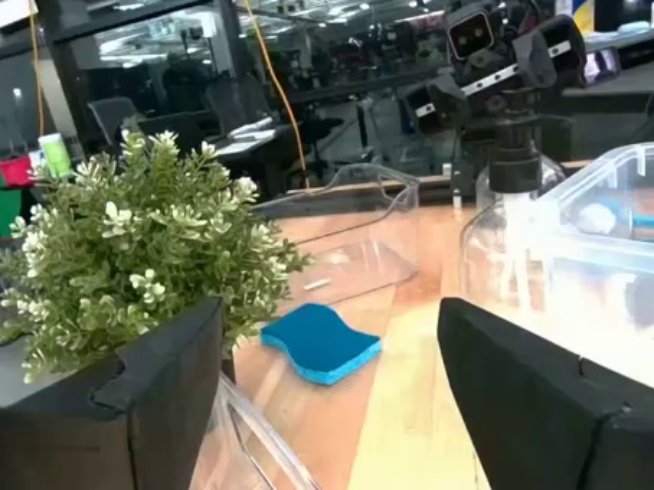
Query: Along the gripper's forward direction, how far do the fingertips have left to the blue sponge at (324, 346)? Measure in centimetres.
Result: 25.9
